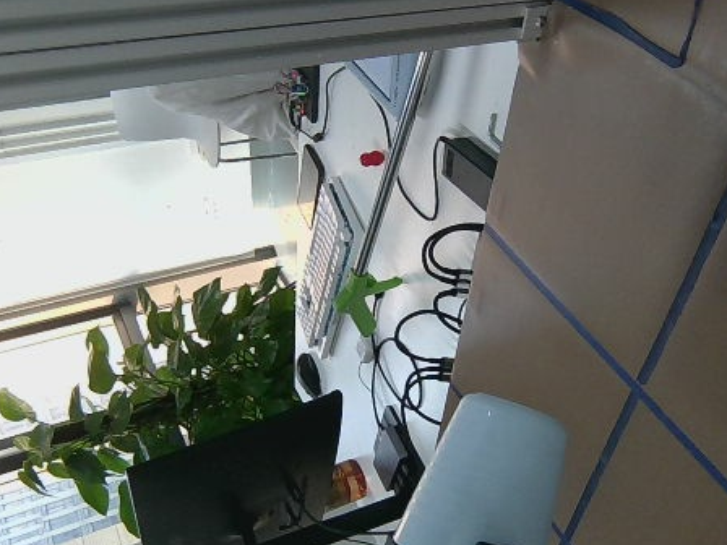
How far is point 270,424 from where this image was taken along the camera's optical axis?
3.534ft

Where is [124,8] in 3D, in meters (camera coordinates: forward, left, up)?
(0.458, 0.138, 0.153)

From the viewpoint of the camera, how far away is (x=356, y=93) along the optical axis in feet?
3.747

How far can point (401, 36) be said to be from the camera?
0.550 metres

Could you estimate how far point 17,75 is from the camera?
457 millimetres

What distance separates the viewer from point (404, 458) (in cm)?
126.1

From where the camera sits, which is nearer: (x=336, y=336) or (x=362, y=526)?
(x=362, y=526)

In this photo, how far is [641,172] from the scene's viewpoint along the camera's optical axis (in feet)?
1.796

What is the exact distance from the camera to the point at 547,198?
2.153 feet

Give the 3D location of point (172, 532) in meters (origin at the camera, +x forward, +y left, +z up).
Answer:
(1.141, 0.288, -0.394)

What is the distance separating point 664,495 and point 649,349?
128 millimetres

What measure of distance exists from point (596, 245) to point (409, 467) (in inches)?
29.35

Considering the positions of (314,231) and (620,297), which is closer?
(620,297)

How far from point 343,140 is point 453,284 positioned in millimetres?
416

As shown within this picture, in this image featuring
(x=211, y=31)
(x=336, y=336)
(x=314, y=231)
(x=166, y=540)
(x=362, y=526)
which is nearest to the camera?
(x=211, y=31)

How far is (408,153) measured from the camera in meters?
1.049

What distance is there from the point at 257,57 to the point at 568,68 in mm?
246

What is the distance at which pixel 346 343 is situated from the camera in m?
1.458

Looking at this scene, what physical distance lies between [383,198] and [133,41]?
0.532 metres

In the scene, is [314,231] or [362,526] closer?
[362,526]

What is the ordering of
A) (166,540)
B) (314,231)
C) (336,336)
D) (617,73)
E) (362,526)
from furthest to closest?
(336,336), (314,231), (362,526), (166,540), (617,73)

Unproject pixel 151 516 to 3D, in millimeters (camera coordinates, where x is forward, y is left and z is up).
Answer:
(1088, 304, -352)

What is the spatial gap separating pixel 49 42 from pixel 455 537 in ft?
1.181
